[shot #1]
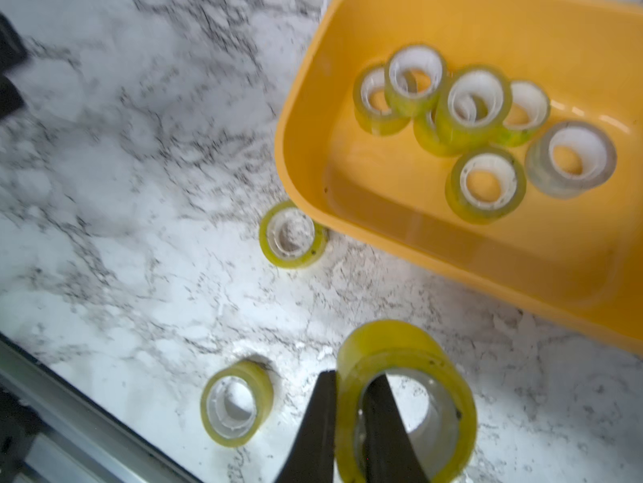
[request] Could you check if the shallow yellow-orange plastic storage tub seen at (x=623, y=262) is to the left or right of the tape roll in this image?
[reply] right
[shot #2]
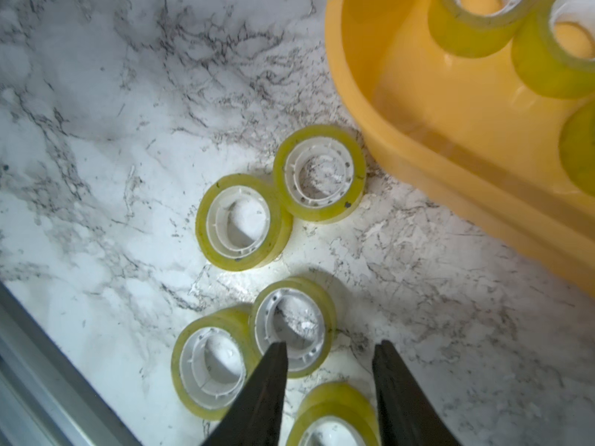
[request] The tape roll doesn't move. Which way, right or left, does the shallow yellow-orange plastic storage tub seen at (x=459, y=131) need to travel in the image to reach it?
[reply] left
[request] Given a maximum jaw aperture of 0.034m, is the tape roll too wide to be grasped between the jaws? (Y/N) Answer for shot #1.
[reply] Y
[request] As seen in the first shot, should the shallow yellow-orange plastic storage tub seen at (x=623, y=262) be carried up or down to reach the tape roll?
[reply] down
